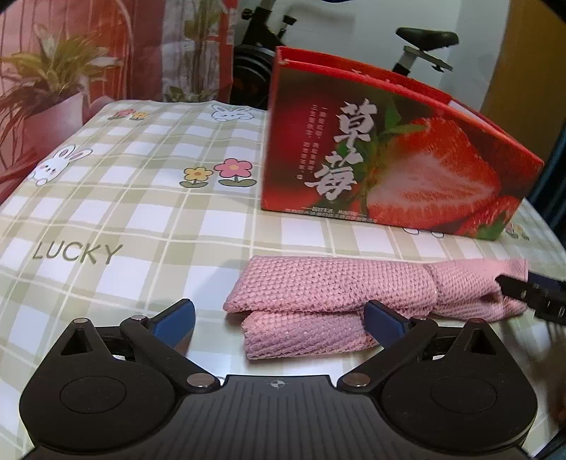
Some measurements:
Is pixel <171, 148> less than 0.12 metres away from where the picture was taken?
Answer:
No
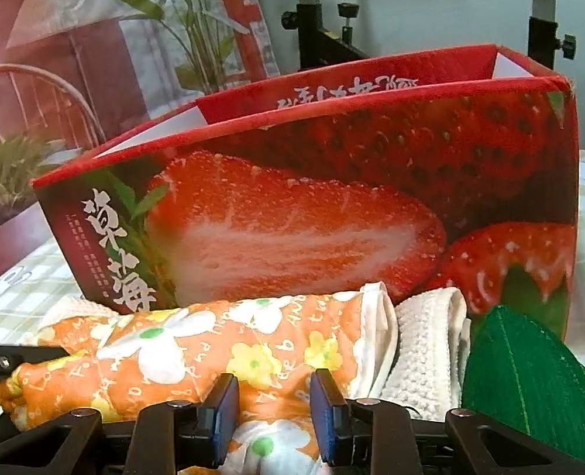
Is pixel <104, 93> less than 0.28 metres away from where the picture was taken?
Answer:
No
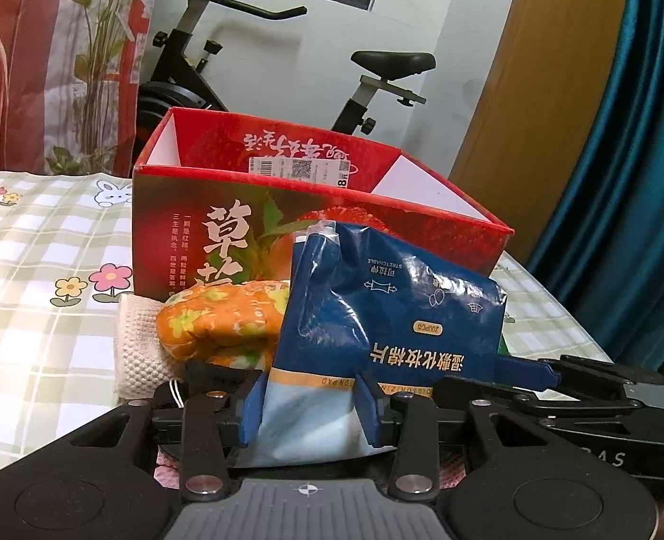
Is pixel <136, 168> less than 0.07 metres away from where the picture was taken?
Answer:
No
